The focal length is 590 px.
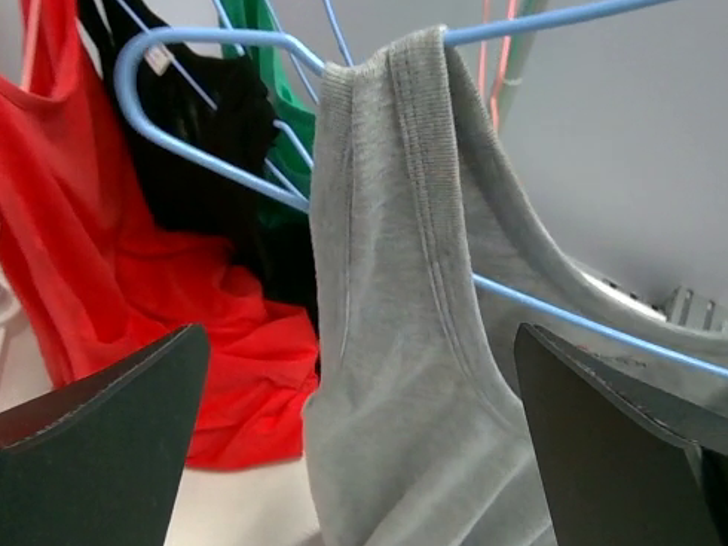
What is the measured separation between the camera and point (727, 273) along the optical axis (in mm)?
723

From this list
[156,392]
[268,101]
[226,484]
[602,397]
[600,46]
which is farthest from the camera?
[600,46]

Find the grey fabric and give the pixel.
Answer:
(407, 397)

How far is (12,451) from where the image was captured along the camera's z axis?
7.2cm

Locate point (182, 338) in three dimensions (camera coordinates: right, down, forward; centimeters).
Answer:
(-4.2, 1.5, 13.6)

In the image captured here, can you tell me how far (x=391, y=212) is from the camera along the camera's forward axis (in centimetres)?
17.6

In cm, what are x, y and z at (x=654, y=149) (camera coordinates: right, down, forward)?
(33.8, -14.3, 67.2)

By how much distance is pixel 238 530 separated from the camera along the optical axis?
0.500 metres

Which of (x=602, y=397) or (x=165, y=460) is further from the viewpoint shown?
(x=165, y=460)

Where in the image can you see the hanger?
(600, 6)

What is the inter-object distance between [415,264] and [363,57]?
68.8 cm

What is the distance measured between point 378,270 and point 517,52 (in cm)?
40.1

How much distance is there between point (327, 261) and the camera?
19.4cm

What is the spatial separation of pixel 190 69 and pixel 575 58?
1.469ft

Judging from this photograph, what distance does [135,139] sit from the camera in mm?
544

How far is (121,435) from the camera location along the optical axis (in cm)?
10.1

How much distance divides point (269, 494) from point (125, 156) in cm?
34.5

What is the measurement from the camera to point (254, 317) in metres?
0.542

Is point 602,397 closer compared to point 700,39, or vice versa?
point 602,397
